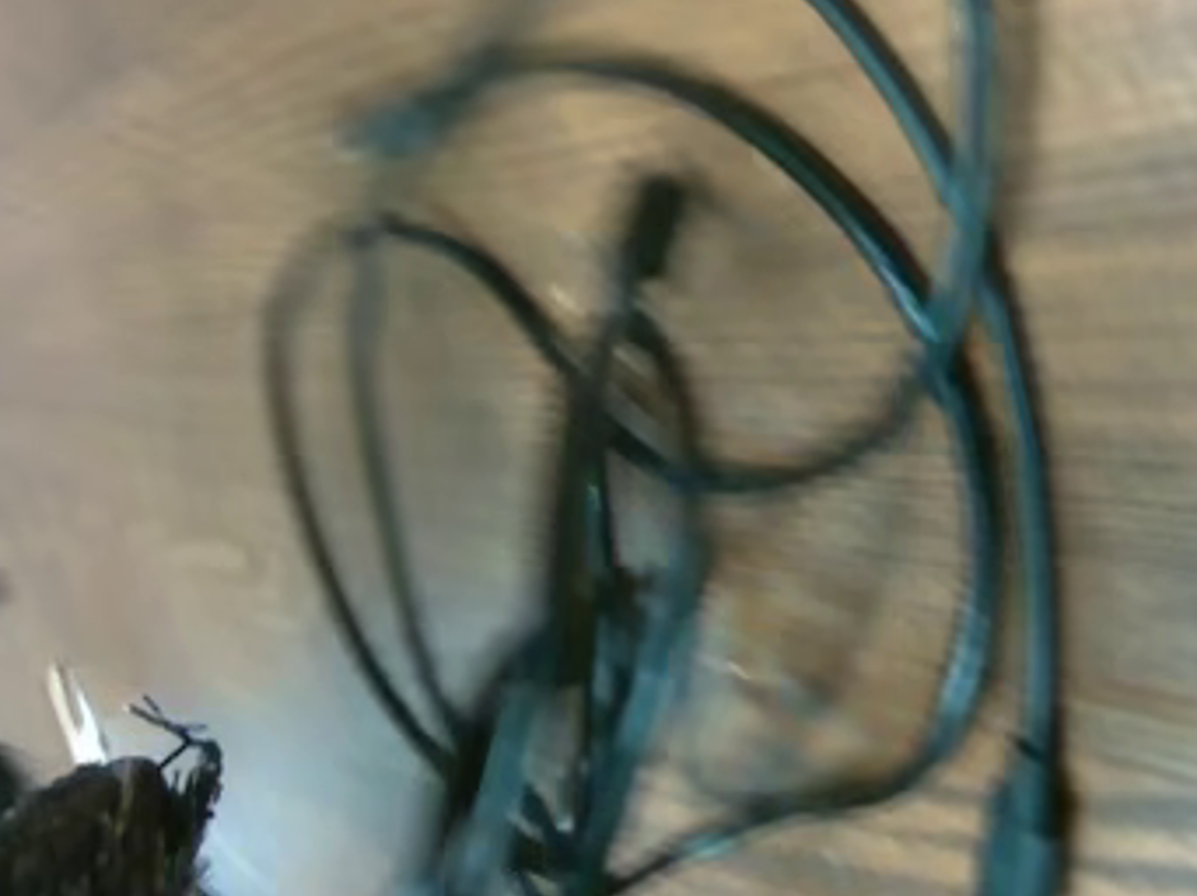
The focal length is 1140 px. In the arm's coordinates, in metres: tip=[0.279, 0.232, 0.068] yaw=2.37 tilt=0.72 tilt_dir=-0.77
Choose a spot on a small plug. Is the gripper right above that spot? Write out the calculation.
Small plug: at (1027, 834)
Going straight down, the gripper lands at: (1170, 491)
Offset right in the image ≈ -0.011 m
Offset up in the image ≈ -0.065 m
Image right, in the arm's axes = (cos(yaw), sin(yaw)) = (cos(2.37), sin(2.37)) = (-0.717, 0.697)
Image up, in the arm's axes = (-sin(yaw), cos(yaw)) = (-0.697, -0.717)
Move = offset right * image right + offset up * image up = -0.011 * (-0.717, 0.697) + (-0.065) * (-0.697, -0.717) = (0.053, 0.039) m
New position = tip + move = (0.279, 0.232) + (0.053, 0.039) = (0.332, 0.271) m
Distance to move = sqrt(0.053^2 + 0.039^2) = 0.066 m
Lined up (within 0.02 m)? 0.066 >= 0.02, so no
